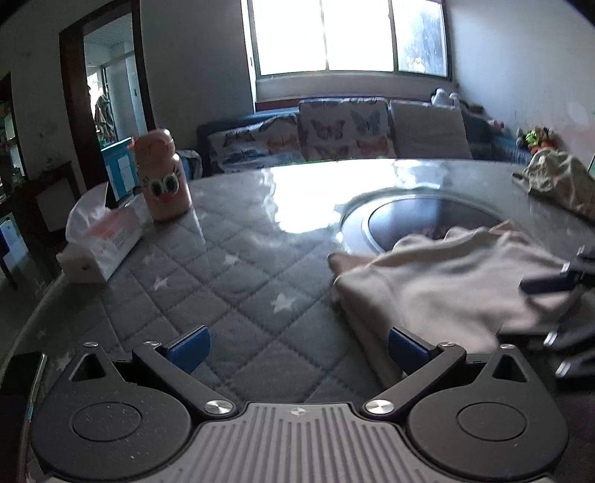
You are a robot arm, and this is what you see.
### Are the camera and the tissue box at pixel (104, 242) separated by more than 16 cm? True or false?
True.

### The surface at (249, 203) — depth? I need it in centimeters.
The depth is 44.8 cm.

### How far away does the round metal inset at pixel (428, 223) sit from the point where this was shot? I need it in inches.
About 14.0 in from the camera.

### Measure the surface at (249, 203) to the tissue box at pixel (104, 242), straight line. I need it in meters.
Roughly 0.240 m.

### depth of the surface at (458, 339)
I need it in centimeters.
Roughly 16.7 cm from the viewpoint.

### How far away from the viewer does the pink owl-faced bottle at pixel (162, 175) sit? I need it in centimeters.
It's 38.9 cm away.

